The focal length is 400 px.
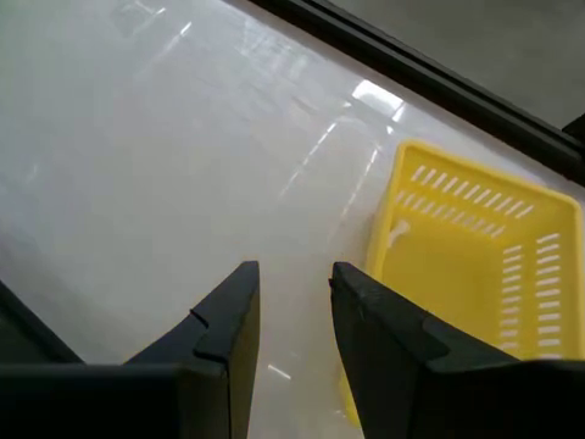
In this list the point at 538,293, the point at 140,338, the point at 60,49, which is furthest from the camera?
the point at 60,49

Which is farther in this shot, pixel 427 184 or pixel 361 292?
pixel 427 184

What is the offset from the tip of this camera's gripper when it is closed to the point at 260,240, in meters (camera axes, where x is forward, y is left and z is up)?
(0.142, 0.024, 0.004)

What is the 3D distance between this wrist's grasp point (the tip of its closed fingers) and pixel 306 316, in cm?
13.5

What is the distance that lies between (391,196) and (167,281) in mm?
136

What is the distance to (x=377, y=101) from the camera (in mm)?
316

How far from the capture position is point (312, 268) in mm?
251

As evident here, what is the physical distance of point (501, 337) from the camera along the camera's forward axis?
0.25 m

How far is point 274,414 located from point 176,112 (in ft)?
0.67

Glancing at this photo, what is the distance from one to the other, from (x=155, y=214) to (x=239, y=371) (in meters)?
0.20

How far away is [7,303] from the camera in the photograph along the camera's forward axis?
0.16m

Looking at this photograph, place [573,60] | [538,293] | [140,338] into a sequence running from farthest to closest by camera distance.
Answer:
[573,60], [538,293], [140,338]

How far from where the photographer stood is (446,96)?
1.054 feet

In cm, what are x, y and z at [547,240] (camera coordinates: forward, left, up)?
(24.5, -15.2, -1.3)

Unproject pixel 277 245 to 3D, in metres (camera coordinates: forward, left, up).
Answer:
(0.252, 0.010, -0.017)

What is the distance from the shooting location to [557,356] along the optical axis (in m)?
0.21

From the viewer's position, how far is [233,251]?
24.5 centimetres

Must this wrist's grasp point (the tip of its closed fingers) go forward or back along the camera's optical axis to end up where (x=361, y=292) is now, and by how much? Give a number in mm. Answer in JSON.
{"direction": "back", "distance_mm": 22}

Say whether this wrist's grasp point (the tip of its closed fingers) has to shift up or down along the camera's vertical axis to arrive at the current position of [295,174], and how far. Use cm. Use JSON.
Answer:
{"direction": "up", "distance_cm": 4.8}

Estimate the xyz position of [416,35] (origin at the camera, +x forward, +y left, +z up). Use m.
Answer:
(1.614, -0.495, 0.738)

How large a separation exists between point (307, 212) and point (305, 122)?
73 mm

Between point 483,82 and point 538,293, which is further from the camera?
point 483,82

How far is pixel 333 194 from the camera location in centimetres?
27.5

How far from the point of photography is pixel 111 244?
231mm

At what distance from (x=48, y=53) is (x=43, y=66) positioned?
0.01 m

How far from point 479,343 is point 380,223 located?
0.15 m
